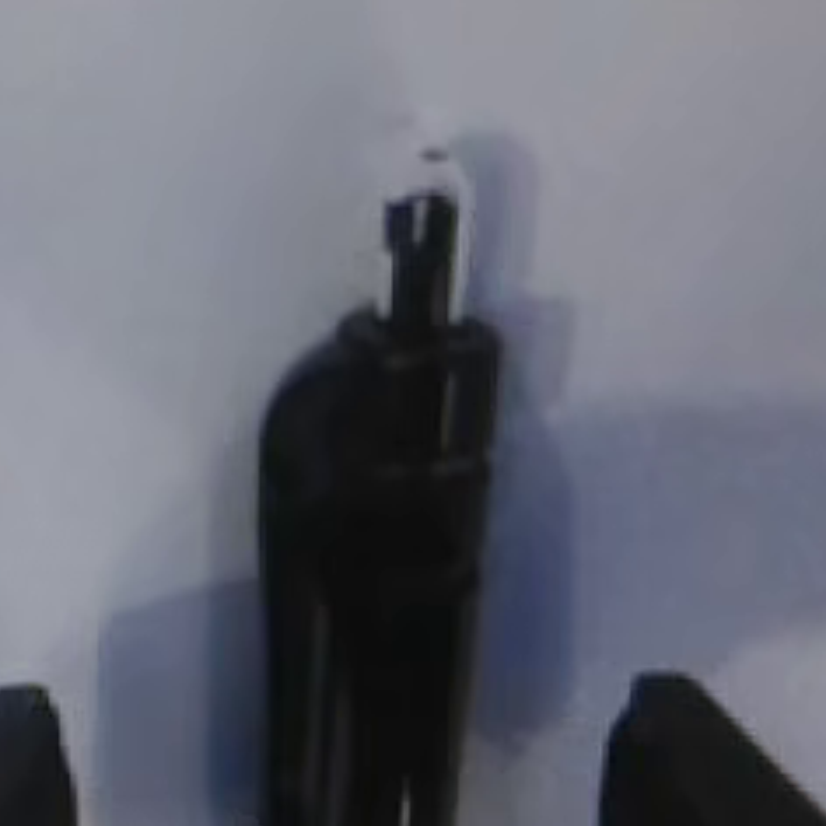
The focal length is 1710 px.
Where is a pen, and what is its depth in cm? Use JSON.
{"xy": [372, 652], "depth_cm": 11.8}
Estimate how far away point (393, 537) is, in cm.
11.6
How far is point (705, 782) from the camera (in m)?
0.099
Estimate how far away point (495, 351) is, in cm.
11.7
